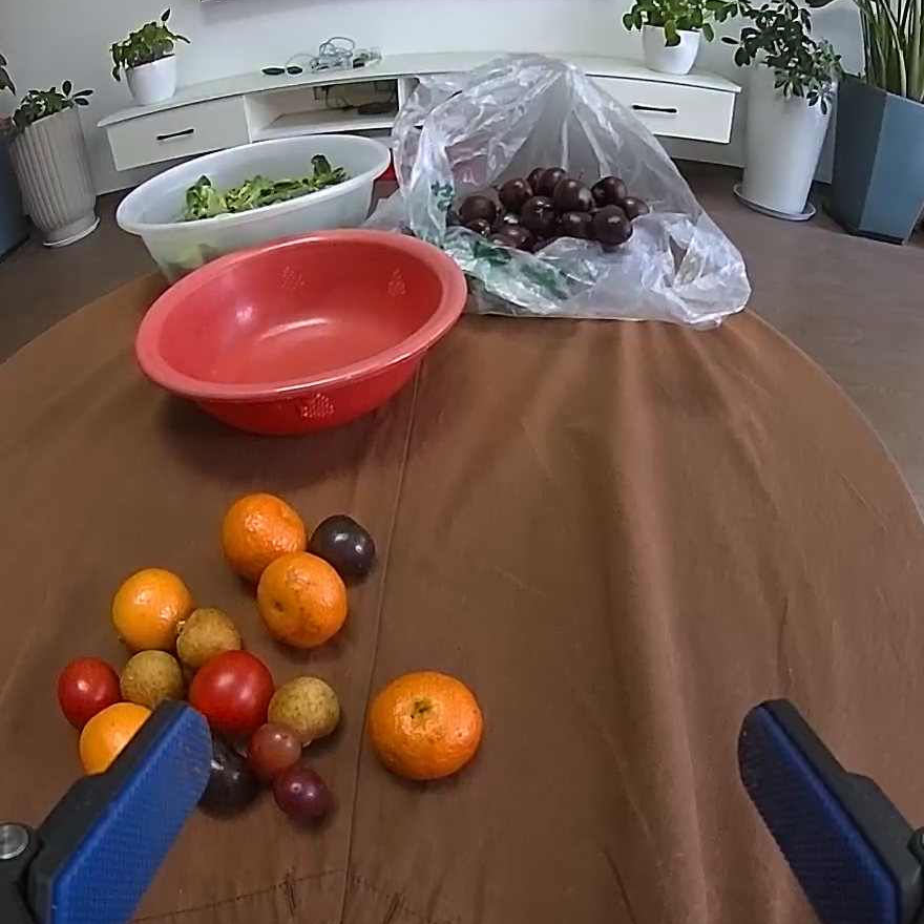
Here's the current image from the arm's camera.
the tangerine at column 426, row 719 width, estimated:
4 cm
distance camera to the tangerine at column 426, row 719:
21 cm
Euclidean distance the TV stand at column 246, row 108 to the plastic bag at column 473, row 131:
173 cm
